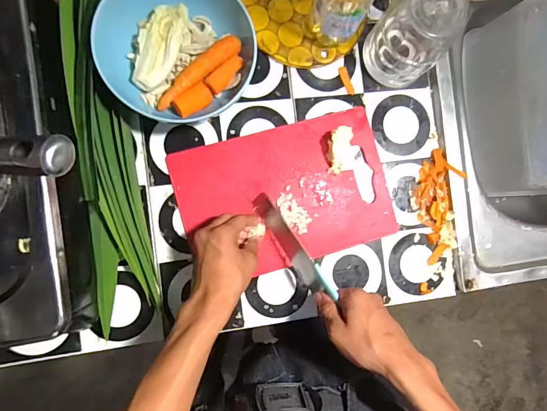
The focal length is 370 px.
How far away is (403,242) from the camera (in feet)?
1.66

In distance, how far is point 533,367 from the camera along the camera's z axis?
132.4cm

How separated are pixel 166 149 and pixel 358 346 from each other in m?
0.33

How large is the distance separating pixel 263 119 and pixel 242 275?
8.46 inches

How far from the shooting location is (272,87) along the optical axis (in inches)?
19.71

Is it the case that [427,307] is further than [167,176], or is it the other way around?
[427,307]

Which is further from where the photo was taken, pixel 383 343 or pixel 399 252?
pixel 399 252

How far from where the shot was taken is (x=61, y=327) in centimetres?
36.9

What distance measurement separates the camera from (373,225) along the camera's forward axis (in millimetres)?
498

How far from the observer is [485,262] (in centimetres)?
50.4

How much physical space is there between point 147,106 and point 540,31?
514 millimetres

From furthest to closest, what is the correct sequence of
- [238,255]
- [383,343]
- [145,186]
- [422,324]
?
[422,324], [145,186], [238,255], [383,343]

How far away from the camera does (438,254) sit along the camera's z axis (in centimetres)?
50.2

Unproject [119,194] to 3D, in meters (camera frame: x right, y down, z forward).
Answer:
(-0.184, -0.014, 0.461)

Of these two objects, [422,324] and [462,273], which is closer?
[462,273]

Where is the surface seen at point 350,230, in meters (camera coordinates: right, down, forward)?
(0.105, 0.034, 0.495)

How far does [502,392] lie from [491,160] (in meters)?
1.18

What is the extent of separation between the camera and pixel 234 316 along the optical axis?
1.616 ft

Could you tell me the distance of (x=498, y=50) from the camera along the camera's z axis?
0.51 metres

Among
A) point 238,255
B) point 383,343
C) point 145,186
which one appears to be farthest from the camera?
point 145,186

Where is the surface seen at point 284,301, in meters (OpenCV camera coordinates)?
(0.015, 0.128, 0.495)

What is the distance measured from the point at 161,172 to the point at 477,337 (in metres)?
1.32

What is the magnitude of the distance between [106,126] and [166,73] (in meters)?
0.10
